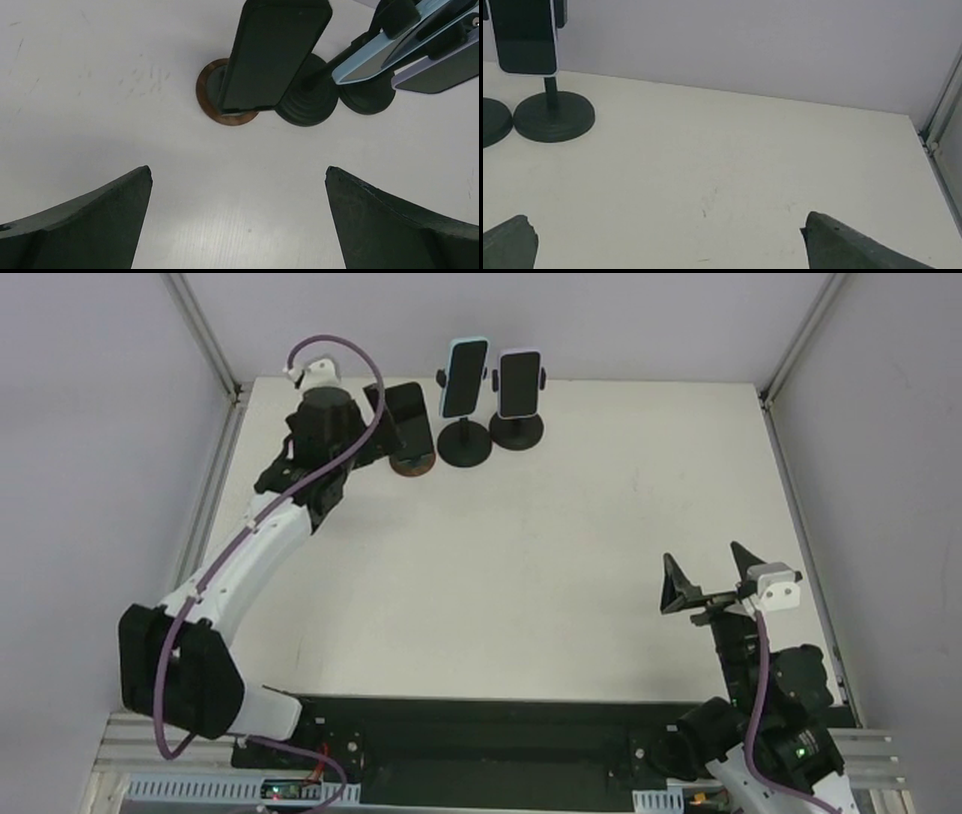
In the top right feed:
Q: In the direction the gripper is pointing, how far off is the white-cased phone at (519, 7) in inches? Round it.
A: 15 inches
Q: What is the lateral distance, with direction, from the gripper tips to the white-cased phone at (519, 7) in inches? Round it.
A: Left by 7 inches
